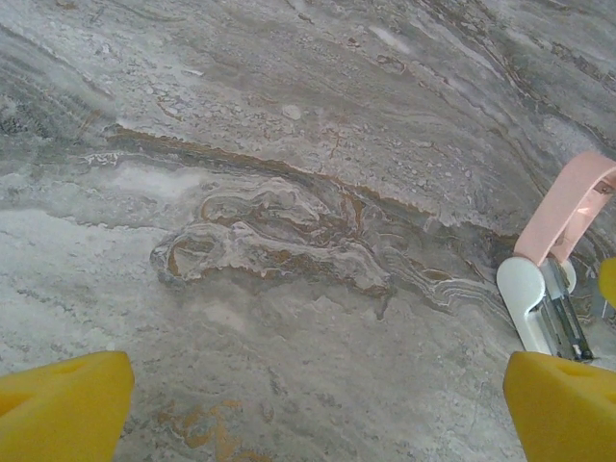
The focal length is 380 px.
Estimate the true distance between the spot at x=327, y=154 and the spot at x=296, y=408. Round it. Spell it out. Twelve centimetres.
From where this photo was taken, how far away is the spot at x=182, y=396? Round it. Spell it out. Thirteen centimetres.
In terms of distance to the camera, which is greater: the spot at x=25, y=108 or the spot at x=327, y=154? The spot at x=327, y=154.
